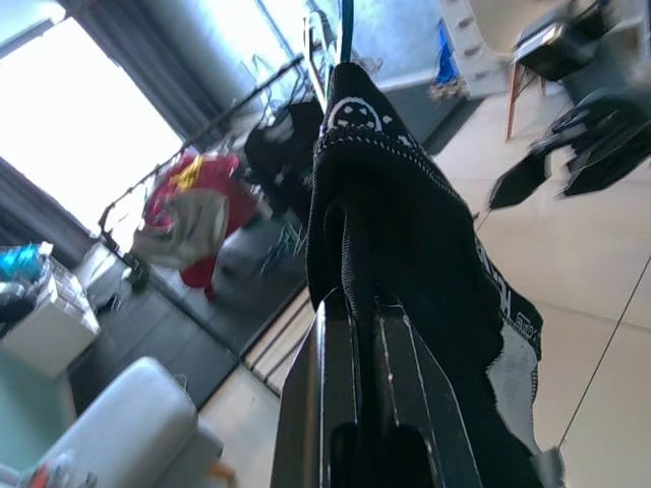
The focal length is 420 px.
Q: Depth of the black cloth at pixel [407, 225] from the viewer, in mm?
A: 118
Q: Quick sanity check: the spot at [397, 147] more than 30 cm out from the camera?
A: Nope.
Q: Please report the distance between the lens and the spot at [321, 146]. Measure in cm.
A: 10.8
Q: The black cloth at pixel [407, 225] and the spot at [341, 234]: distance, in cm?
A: 2.1
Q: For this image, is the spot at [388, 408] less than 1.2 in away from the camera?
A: Nope.
